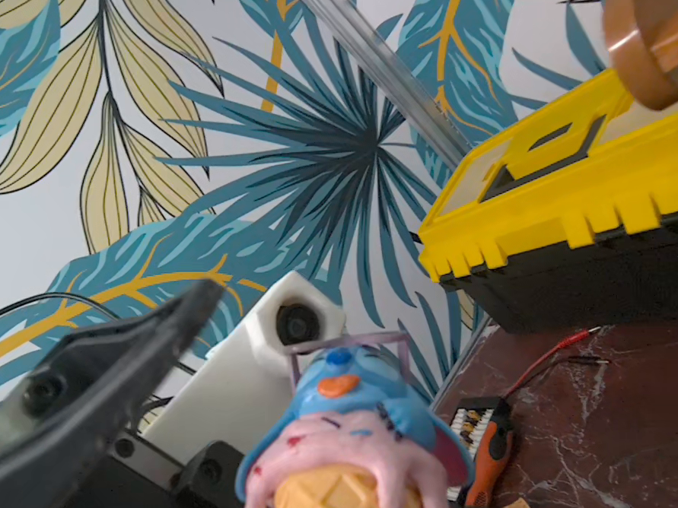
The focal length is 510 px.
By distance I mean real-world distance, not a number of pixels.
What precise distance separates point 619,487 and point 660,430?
0.056 metres

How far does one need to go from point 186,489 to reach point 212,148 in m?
0.589

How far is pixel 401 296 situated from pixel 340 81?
30.1 centimetres

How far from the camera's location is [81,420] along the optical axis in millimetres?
91

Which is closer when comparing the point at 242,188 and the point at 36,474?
the point at 36,474

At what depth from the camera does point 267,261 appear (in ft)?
2.287

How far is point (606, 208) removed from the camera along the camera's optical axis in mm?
393

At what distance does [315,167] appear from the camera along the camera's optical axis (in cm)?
73.9

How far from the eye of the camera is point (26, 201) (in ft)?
1.962

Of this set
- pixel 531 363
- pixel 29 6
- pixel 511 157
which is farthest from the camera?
pixel 29 6

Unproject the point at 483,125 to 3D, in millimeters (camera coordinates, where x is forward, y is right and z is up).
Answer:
(757, 208, 167)

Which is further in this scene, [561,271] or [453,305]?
[453,305]

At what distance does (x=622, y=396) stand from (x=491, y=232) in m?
0.186

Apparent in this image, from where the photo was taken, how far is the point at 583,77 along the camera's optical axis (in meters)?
0.605

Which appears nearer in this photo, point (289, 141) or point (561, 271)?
point (561, 271)

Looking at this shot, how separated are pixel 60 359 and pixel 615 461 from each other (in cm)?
43.5

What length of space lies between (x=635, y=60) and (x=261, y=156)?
584 millimetres

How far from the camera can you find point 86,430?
91 mm

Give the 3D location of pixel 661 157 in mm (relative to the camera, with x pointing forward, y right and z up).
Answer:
(356, 221, 60)

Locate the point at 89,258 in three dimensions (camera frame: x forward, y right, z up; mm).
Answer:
(615, -294, -8)

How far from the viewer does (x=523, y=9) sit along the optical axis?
0.597 m

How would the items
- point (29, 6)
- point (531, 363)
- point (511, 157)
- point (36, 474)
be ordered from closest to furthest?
point (36, 474)
point (511, 157)
point (531, 363)
point (29, 6)

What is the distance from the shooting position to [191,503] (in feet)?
0.468
